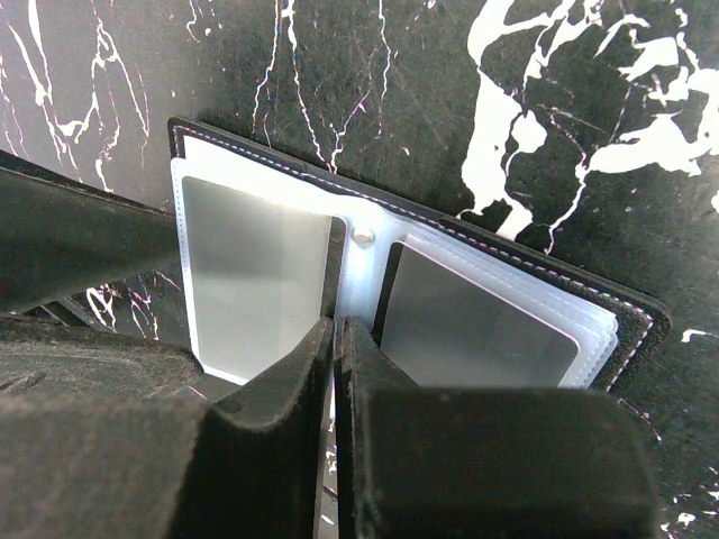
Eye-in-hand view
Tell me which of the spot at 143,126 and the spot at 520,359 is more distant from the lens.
The spot at 143,126
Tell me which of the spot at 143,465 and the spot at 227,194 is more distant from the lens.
The spot at 227,194
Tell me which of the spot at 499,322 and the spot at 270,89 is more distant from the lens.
The spot at 270,89
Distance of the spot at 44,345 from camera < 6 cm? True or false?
False
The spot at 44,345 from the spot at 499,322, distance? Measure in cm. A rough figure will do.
10 cm
